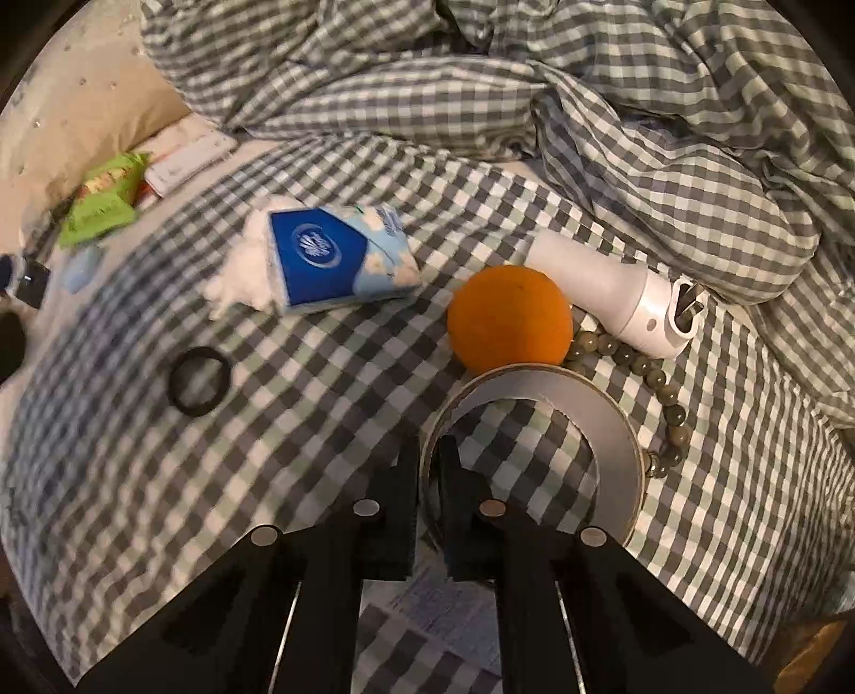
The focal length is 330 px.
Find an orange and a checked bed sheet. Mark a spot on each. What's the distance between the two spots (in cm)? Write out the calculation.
Orange: pixel (509, 319), depth ≈ 12.9 cm
Checked bed sheet: pixel (267, 507), depth ≈ 11.6 cm
Difference in the image plane ≈ 12.6 cm
Depth difference = 12.9 − 11.6 = 1.3 cm
Straight-line distance = √(difference in the image plane² + depth difference²) = √(12.6² + 1.3²) = 12.7 cm
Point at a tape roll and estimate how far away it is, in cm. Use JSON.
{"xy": [534, 459], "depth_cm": 13.2}
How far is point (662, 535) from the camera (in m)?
0.113
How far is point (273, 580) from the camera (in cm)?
5.4
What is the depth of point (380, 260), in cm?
15.6
